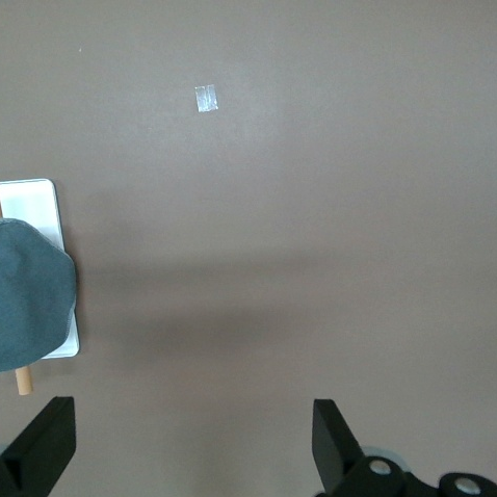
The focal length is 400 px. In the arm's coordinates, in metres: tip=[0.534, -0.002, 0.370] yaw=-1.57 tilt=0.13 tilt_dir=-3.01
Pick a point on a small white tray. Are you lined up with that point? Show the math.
Small white tray: at (27, 200)
Spot straight below the gripper: (208, 240)
Offset right in the image: about -0.232 m
Offset up in the image: about 0.058 m
Image right, in the arm's axes = (cos(yaw), sin(yaw)) = (cos(-1.57), sin(-1.57)) = (0.001, -1.000)
Image up, in the arm's axes = (-sin(yaw), cos(yaw)) = (1.000, 0.001)
Move = offset right * image right + offset up * image up = -0.232 * (0.001, -1.000) + 0.058 * (1.000, 0.001) = (0.058, 0.232) m
New position = tip + move = (0.534, -0.002) + (0.058, 0.232) = (0.592, 0.230) m
Distance to move = sqrt(0.058^2 + 0.232^2) = 0.239 m
Lined up (within 0.02 m)? 0.239 >= 0.02, so no
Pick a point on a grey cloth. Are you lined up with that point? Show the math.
Grey cloth: at (2, 280)
Spot straight below the gripper: (208, 240)
Offset right in the image: about -0.215 m
Offset up in the image: about -0.016 m
Image right, in the arm's axes = (cos(yaw), sin(yaw)) = (cos(-1.57), sin(-1.57)) = (0.001, -1.000)
Image up, in the arm's axes = (-sin(yaw), cos(yaw)) = (1.000, 0.001)
Move = offset right * image right + offset up * image up = -0.215 * (0.001, -1.000) + (-0.016) * (1.000, 0.001) = (-0.016, 0.215) m
New position = tip + move = (0.534, -0.002) + (-0.016, 0.215) = (0.518, 0.213) m
Distance to move = sqrt((-0.016)^2 + 0.215^2) = 0.216 m
Lined up (within 0.02 m)? 0.216 >= 0.02, so no
